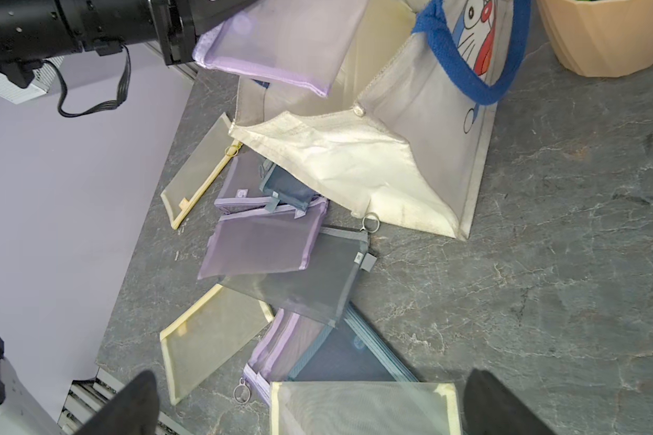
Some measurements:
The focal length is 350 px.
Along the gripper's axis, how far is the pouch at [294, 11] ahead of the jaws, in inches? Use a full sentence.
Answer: Along the tool axis, the pouch at [294, 11] sits beyond the tool tip by 9.1 inches.
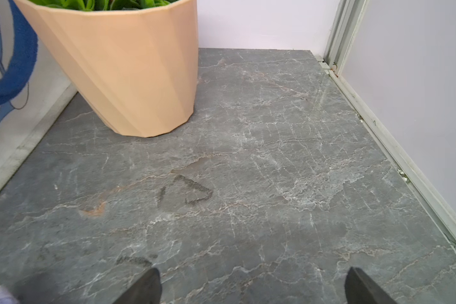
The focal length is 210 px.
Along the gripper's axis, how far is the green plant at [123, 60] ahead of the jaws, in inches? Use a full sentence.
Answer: Along the tool axis, the green plant at [123, 60] sits beyond the tool tip by 4.7 inches.
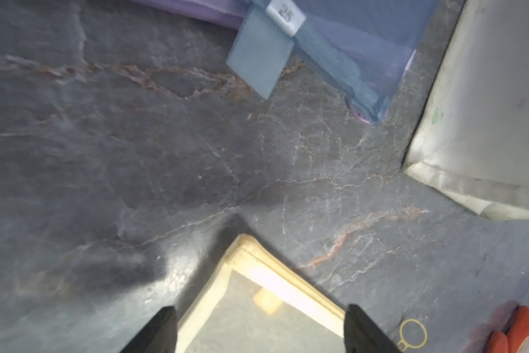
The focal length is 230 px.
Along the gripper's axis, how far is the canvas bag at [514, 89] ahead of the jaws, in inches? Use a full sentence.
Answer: Along the tool axis, the canvas bag at [514, 89] sits beyond the tool tip by 3.1 inches.
